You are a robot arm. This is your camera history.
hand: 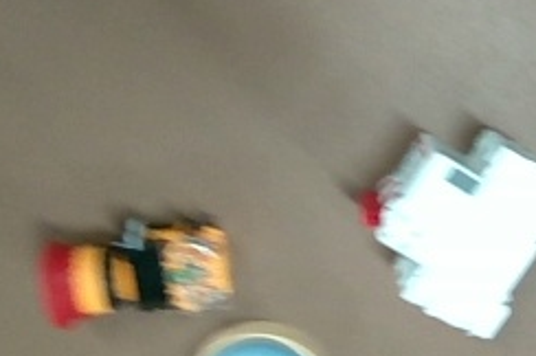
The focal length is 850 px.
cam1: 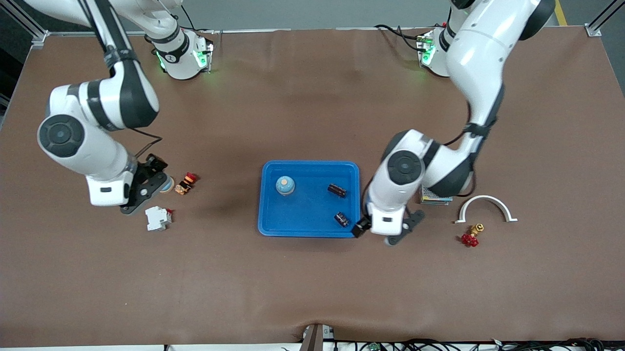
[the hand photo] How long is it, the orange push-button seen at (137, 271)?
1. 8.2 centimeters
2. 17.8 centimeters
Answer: 1
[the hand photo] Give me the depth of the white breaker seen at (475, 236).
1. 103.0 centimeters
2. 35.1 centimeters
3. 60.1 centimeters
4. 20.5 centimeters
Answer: 2
